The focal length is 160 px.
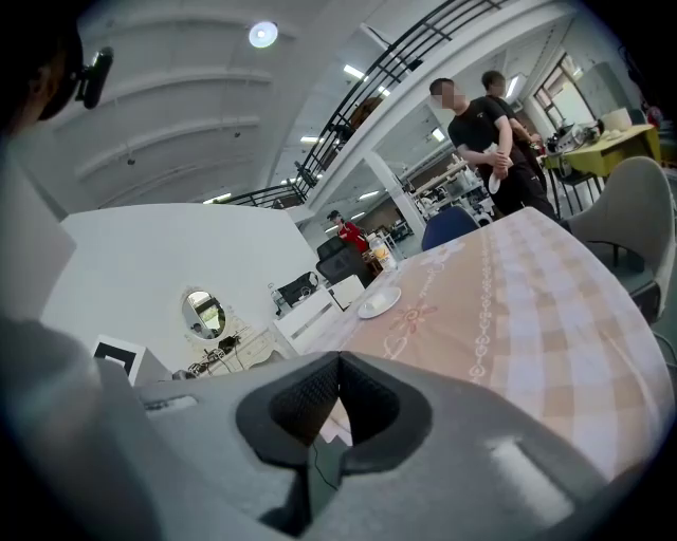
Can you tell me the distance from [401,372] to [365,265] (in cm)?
157.5

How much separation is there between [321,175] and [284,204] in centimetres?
126.2

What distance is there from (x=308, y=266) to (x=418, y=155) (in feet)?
12.308

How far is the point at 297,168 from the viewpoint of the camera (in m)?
4.049

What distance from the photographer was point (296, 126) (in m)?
3.204

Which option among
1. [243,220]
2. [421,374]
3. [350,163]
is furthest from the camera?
[350,163]

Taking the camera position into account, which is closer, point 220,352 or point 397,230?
point 220,352

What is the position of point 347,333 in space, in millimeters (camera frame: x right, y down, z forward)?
(21, 171, 423)

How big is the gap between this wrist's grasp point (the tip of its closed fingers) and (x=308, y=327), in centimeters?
73.5

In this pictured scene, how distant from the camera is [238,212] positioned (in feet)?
6.118

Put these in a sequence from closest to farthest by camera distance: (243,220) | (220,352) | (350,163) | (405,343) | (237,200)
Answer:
(405,343) → (220,352) → (243,220) → (350,163) → (237,200)

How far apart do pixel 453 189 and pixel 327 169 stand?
2554 mm

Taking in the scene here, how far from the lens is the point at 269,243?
6.487 ft

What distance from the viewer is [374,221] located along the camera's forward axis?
4925 mm

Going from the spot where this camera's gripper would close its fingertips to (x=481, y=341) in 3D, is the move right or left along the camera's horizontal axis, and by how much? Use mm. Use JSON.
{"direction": "right", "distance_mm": 193}

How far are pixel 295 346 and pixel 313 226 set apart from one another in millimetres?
4221

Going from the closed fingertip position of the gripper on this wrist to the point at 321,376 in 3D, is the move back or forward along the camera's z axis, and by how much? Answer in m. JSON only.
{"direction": "back", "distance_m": 0.028}

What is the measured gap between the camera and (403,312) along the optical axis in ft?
1.156

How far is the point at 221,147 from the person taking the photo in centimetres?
306.8

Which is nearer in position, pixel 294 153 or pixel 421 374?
pixel 421 374

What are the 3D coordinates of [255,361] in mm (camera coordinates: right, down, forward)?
(-739, 799, 1202)

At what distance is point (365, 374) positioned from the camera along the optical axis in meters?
0.074

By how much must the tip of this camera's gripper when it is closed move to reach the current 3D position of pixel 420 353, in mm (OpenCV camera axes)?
(132, 74, 110)

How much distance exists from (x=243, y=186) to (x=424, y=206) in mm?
5400

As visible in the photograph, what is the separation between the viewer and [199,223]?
1.550m

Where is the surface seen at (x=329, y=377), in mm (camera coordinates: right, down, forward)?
(-6, 64, 86)

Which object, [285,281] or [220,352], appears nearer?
[220,352]
